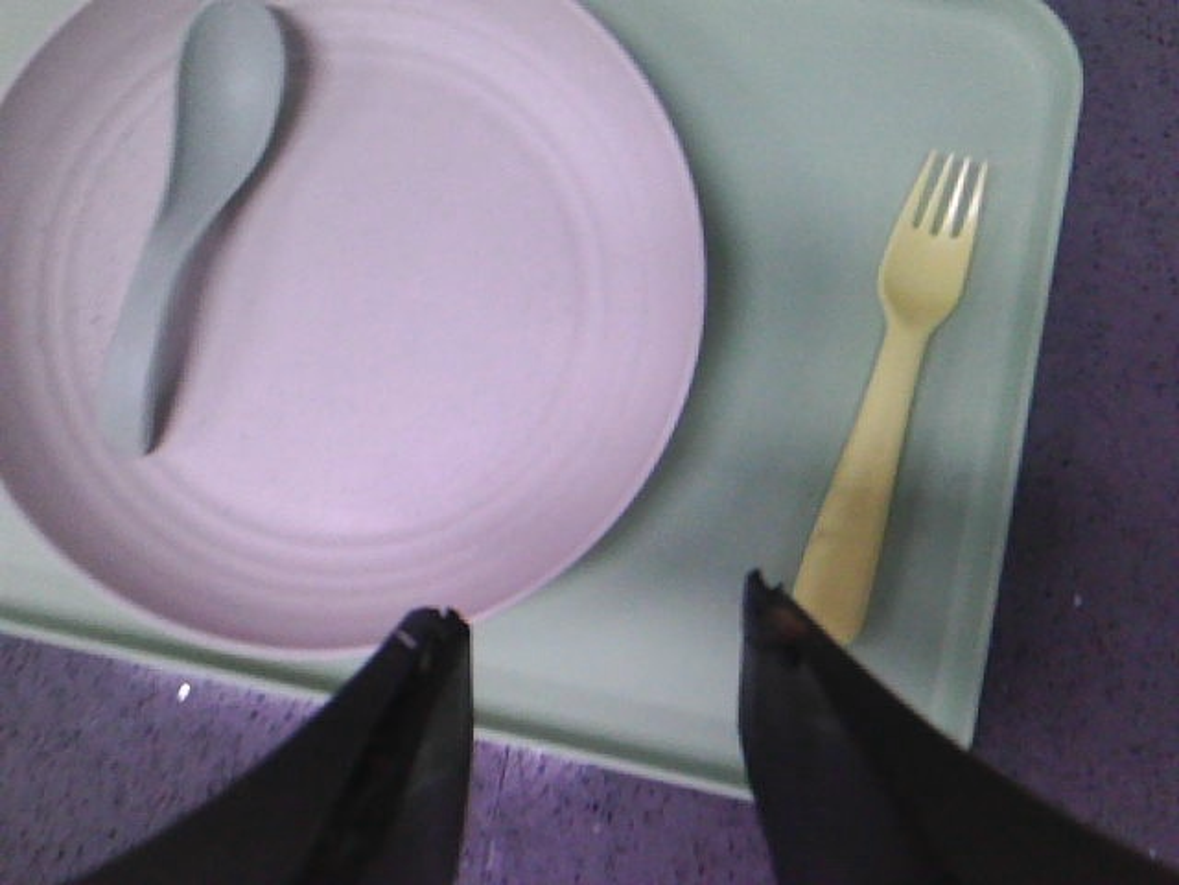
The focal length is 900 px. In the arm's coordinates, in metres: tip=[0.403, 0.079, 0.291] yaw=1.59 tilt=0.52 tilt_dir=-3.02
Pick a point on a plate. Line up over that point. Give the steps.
Plate: at (448, 314)
Spot straight below the gripper: (634, 607)
Offset right in the image ≈ -0.057 m
Offset up in the image ≈ 0.093 m
Image right, in the arm's axes = (cos(yaw), sin(yaw)) = (cos(1.59), sin(1.59)) = (-0.019, 1.000)
Image up, in the arm's axes = (-sin(yaw), cos(yaw)) = (-1.000, -0.019)
Move = offset right · image right + offset up · image up = -0.057 · (-0.019, 1.000) + 0.093 · (-1.000, -0.019) = (-0.092, -0.059) m
Target = tip + move = (0.403, 0.079) + (-0.092, -0.059) = (0.311, 0.020) m
Distance to move = √((-0.092)² + (-0.059)²) = 0.109 m
Lined up before the move (within 0.02 m)? 0.109 ≥ 0.02, so no
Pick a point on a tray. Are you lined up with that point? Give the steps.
Tray: at (807, 106)
Spot straight below the gripper: (634, 607)
Offset right in the image ≈ 0.060 m
Offset up in the image ≈ 0.158 m
Image right, in the arm's axes = (cos(yaw), sin(yaw)) = (cos(1.59), sin(1.59)) = (-0.019, 1.000)
Image up, in the arm's axes = (-sin(yaw), cos(yaw)) = (-1.000, -0.019)
Move = offset right · image right + offset up · image up = 0.060 · (-0.019, 1.000) + 0.158 · (-1.000, -0.019) = (-0.159, 0.057) m
Target = tip + move = (0.403, 0.079) + (-0.159, 0.057) = (0.244, 0.136) m
Distance to move = √((-0.159)² + 0.057²) = 0.169 m
Lined up (within 0.02 m)? 0.169 ≥ 0.02, so no
